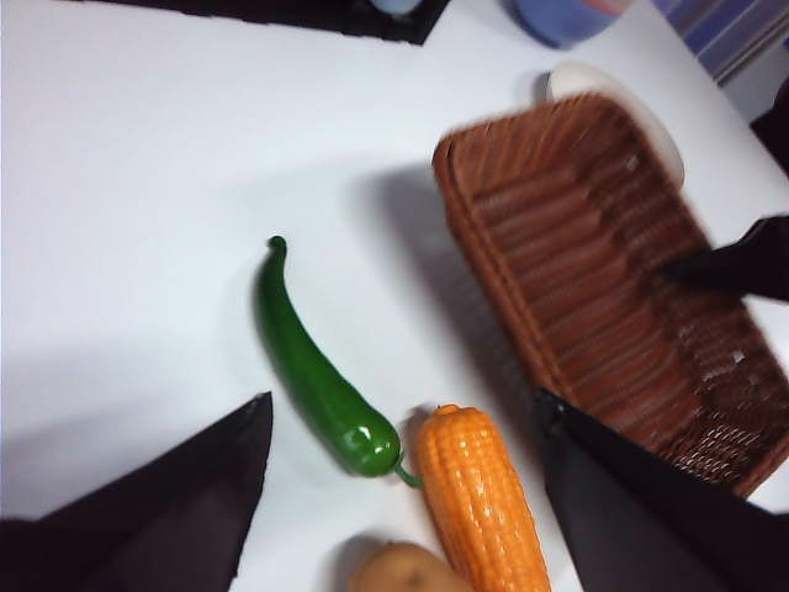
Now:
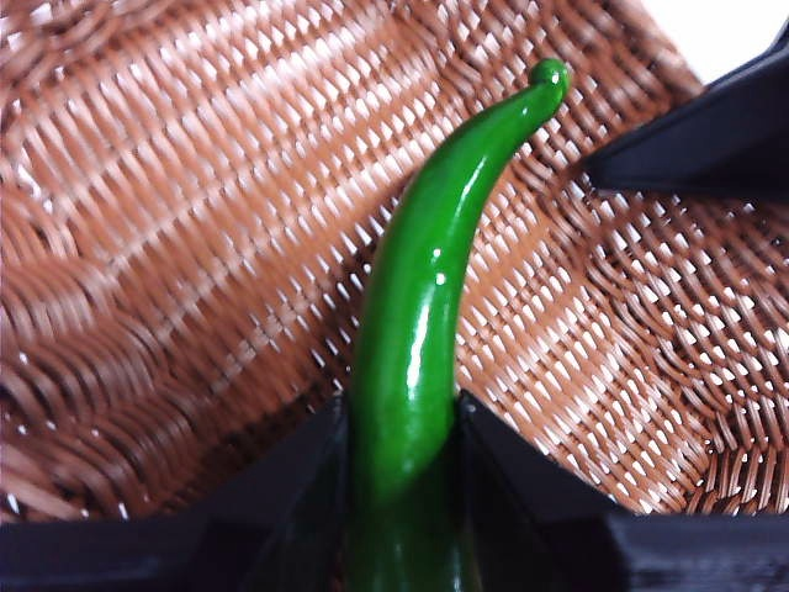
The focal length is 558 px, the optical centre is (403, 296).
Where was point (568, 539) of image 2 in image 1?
on the gripper
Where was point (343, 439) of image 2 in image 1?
on the gripper
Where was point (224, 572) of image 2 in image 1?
on the gripper
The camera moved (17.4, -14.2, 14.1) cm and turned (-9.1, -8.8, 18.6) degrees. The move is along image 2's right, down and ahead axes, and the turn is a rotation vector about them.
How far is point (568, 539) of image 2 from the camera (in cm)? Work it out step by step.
Same point in image 1: it moves with the camera, so can't triangulate
Depth by eye ≈ 6.7 cm
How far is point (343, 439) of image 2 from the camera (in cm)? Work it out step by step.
Same point in image 1: it moves with the camera, so can't triangulate
Depth by eye ≈ 11.3 cm
